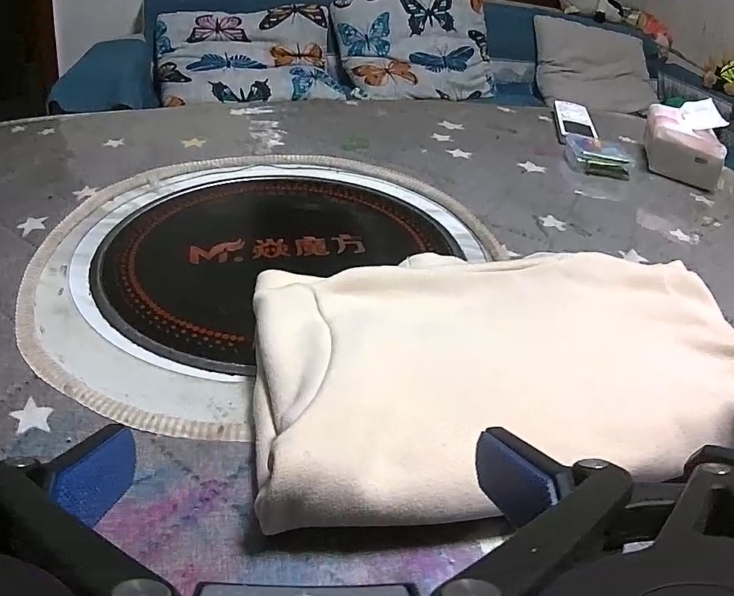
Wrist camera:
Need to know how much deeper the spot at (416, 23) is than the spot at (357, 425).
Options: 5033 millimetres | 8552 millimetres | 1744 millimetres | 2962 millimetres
1744 millimetres

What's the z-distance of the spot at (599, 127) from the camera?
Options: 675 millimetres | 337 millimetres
675 millimetres

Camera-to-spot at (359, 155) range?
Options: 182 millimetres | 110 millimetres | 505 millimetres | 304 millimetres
505 millimetres

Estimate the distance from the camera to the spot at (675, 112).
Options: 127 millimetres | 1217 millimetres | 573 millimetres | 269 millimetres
573 millimetres

